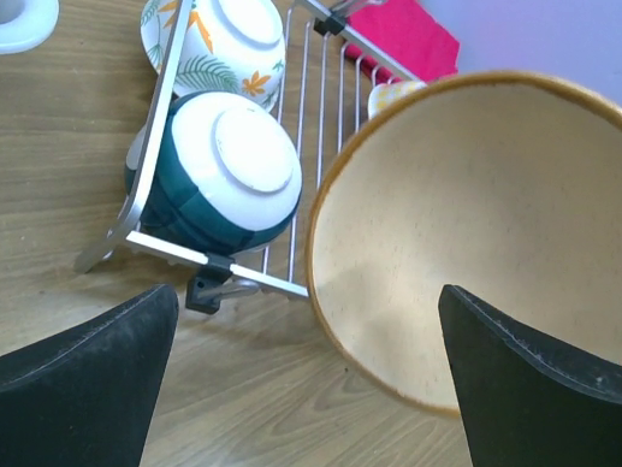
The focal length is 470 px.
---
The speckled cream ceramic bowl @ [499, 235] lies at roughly 15.0 centimeters from the camera.
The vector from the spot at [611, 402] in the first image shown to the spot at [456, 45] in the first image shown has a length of 79.9 centimeters.
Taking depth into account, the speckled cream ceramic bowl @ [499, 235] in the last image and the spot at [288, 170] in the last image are 17.2 centimeters apart.
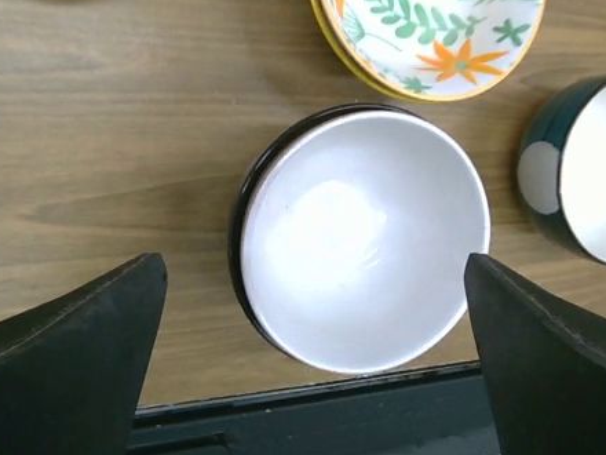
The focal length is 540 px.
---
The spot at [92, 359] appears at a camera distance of 11.1 centimeters.
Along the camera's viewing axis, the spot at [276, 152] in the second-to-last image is 29.6 centimeters out.
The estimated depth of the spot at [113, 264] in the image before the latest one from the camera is 32.1 centimeters.
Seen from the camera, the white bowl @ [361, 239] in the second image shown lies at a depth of 28.6 centimeters.
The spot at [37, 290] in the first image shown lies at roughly 28.6 centimeters from the camera.
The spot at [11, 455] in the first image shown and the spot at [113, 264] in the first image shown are 26.2 centimeters apart.
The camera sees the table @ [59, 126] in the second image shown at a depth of 25.9 centimeters.
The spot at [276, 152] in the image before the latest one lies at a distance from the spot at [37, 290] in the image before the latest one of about 16.6 centimeters.
